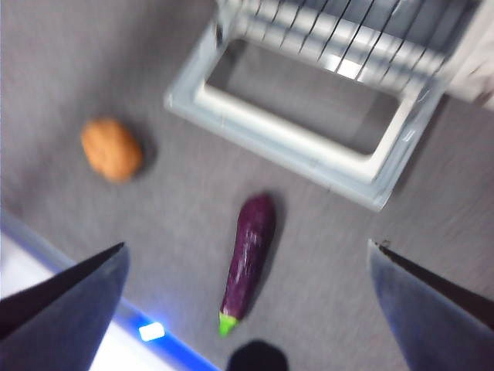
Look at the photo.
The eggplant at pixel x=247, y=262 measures 3.7 cm across.
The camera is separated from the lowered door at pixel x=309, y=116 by 44.3 cm.
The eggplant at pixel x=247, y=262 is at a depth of 39.3 cm.
